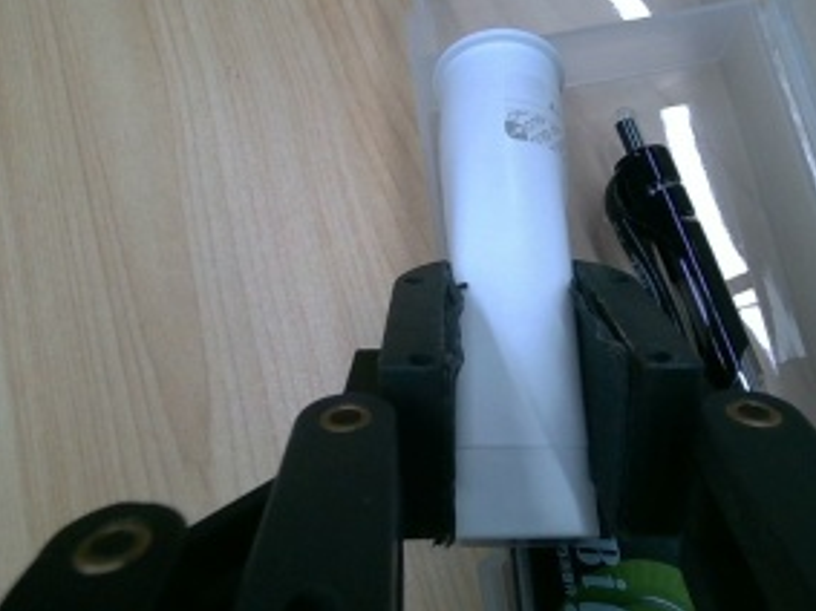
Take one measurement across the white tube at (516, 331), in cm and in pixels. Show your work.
Actual size ≈ 7.3 cm
Opposite edges: (500, 30), (527, 536)
Apparent size = √((527 − 500)² + (536 − 30)²) = 507 px
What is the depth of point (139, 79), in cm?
16.0
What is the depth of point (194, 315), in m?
0.14
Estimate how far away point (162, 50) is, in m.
0.16
